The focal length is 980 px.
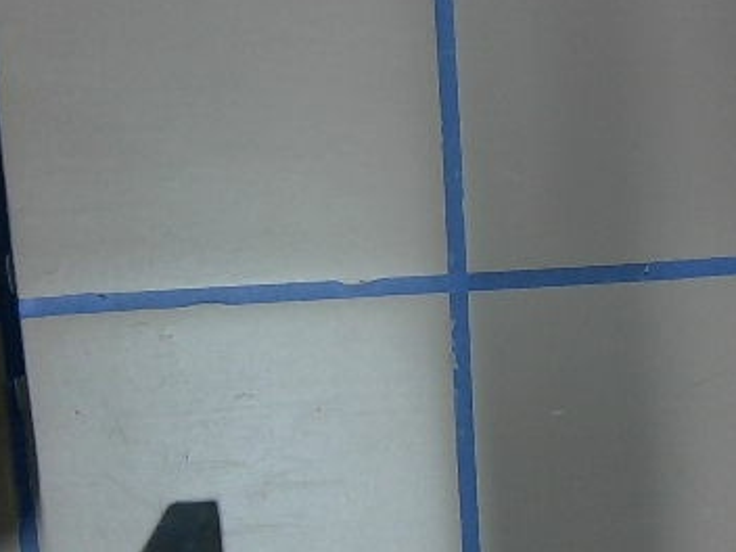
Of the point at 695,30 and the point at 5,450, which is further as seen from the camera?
the point at 5,450

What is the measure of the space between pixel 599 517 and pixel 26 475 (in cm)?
31.1

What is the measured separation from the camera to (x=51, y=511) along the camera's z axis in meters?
0.544

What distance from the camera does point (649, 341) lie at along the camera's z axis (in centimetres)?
51.5

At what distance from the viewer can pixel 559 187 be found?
1.675ft

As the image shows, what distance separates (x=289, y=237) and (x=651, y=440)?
0.733 ft

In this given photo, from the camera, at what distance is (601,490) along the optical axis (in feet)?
1.721

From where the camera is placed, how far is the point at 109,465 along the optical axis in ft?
1.770

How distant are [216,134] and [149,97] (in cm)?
3.9

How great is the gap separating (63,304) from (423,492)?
21.7 cm

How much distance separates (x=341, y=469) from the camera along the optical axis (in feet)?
1.746

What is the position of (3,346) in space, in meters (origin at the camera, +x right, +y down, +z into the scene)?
(-0.193, 0.037, 0.536)

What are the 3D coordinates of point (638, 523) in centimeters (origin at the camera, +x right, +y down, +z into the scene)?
(14.8, 13.6, 52.5)

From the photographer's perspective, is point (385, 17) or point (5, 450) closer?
point (385, 17)

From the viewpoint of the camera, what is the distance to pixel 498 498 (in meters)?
0.528

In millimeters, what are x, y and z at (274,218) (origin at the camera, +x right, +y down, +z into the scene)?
(-49, -30, 521)

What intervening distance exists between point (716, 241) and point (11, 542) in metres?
0.414

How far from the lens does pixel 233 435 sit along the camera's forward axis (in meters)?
0.534

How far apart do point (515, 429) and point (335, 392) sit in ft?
0.325

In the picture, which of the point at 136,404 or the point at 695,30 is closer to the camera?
the point at 695,30

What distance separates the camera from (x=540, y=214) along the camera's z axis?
51.3 centimetres
